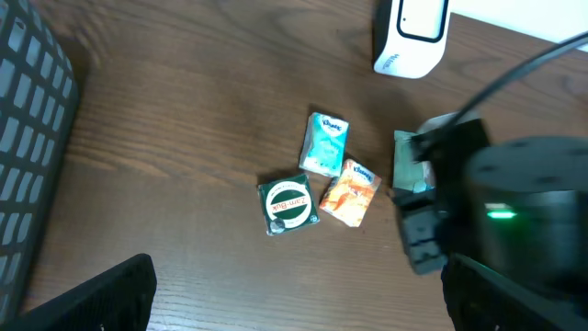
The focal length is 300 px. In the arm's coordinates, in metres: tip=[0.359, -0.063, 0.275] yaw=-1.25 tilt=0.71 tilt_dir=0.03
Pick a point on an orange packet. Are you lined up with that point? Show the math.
Orange packet: at (345, 201)
Where the gripper would land, going straight down: (238, 242)
Error right in the image ≈ 0.127 m
Error up in the image ≈ 0.050 m
Image right, in the arm's axes = (cos(yaw), sin(yaw)) = (cos(-1.25), sin(-1.25)) = (0.315, -0.949)
Image up, in the arm's axes = (-sin(yaw), cos(yaw)) = (0.949, 0.315)
Move = error right × image right + error up × image up = 0.127 × (0.315, -0.949) + 0.050 × (0.949, 0.315) = (0.087, -0.105) m
Target = tip + move = (0.359, -0.063) + (0.087, -0.105) = (0.446, -0.168) m
Distance to move = √(0.087² + (-0.105)²) = 0.136 m
Lined up (within 0.02 m)? 0.136 ≥ 0.02, so no
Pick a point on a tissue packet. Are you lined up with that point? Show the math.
Tissue packet: at (325, 138)
Where the gripper would land, going straight down: (238, 242)
Error right in the image ≈ 0.100 m
Error up in the image ≈ 0.129 m
Image right, in the arm's axes = (cos(yaw), sin(yaw)) = (cos(-1.25), sin(-1.25)) = (0.315, -0.949)
Image up, in the arm's axes = (-sin(yaw), cos(yaw)) = (0.949, 0.315)
Move = error right × image right + error up × image up = 0.100 × (0.315, -0.949) + 0.129 × (0.949, 0.315) = (0.154, -0.054) m
Target = tip + move = (0.359, -0.063) + (0.154, -0.054) = (0.513, -0.117) m
Distance to move = √(0.154² + (-0.054)²) = 0.163 m
Lined up (within 0.02 m)? 0.163 ≥ 0.02, so no
